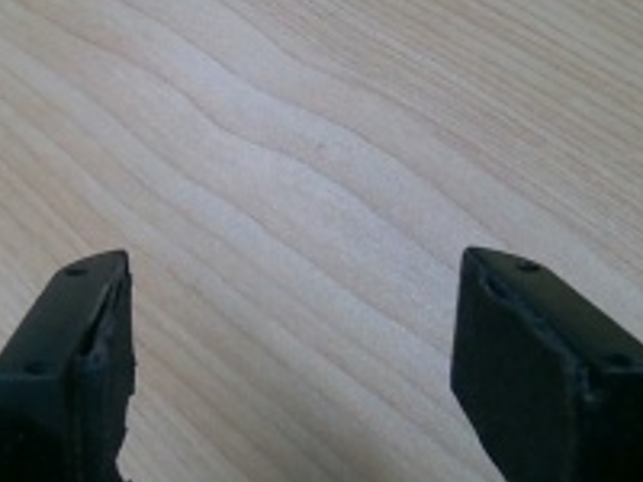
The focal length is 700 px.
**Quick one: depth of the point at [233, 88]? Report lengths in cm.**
17.4 centimeters

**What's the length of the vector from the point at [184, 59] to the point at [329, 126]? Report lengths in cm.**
4.2 centimeters

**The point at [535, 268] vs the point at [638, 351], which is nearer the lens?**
the point at [638, 351]

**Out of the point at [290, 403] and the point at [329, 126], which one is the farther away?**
the point at [329, 126]

